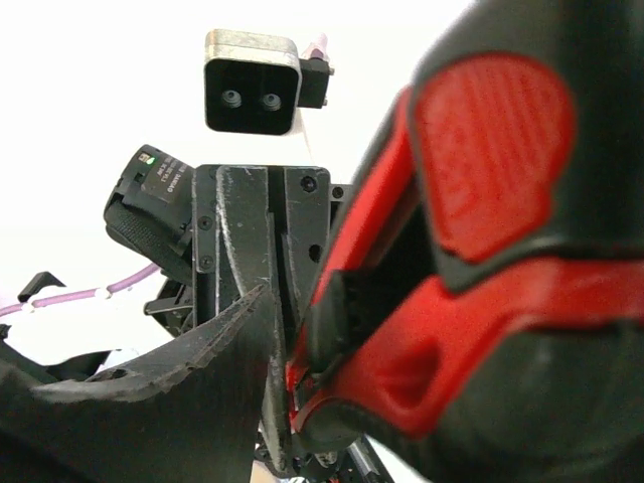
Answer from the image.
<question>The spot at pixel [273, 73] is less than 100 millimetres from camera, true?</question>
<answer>nope</answer>
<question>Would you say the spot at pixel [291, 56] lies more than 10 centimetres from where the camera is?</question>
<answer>yep</answer>
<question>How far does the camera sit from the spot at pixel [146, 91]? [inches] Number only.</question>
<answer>26.0</answer>
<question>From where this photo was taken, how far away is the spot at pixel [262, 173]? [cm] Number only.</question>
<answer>19.4</answer>
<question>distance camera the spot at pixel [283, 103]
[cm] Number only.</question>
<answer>20.7</answer>
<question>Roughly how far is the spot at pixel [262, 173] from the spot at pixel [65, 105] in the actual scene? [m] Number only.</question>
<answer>0.573</answer>
